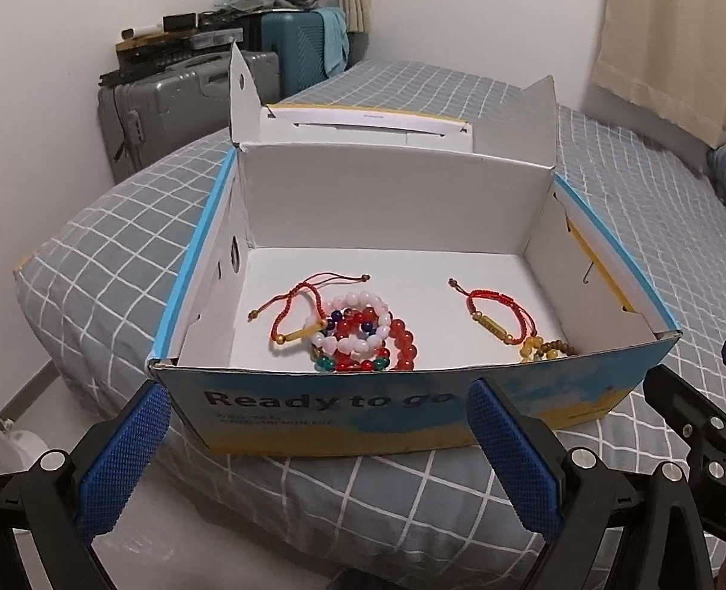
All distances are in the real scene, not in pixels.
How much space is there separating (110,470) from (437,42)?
1448 mm

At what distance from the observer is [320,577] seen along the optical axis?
0.605 m

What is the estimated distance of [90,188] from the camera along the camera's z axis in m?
0.713

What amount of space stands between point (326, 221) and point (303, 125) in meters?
0.239

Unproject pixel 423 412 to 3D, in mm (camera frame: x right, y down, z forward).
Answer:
(34, 63, 193)

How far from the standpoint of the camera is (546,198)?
367 millimetres

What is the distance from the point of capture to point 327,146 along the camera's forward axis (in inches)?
12.32

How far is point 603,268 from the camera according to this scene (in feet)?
0.926

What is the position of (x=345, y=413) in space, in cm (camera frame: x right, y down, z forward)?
(-0.8, 6.2, 18.7)

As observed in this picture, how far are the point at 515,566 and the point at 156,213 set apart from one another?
527mm

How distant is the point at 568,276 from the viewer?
13.35 inches

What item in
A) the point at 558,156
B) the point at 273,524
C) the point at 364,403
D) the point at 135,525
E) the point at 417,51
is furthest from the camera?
the point at 417,51

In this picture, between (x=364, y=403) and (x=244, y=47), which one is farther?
(x=244, y=47)

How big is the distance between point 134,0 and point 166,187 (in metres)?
0.655

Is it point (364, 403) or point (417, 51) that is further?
point (417, 51)

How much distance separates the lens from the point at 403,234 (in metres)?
0.392

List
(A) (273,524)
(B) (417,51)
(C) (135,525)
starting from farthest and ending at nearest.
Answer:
1. (B) (417,51)
2. (C) (135,525)
3. (A) (273,524)

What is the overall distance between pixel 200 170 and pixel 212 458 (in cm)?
41.4

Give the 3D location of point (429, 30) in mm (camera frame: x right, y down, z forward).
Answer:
(273, -946, 1077)

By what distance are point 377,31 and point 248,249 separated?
4.063 ft

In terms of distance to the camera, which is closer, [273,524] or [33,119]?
[273,524]

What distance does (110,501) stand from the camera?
2.43 inches

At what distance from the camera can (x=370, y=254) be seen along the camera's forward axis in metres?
0.394
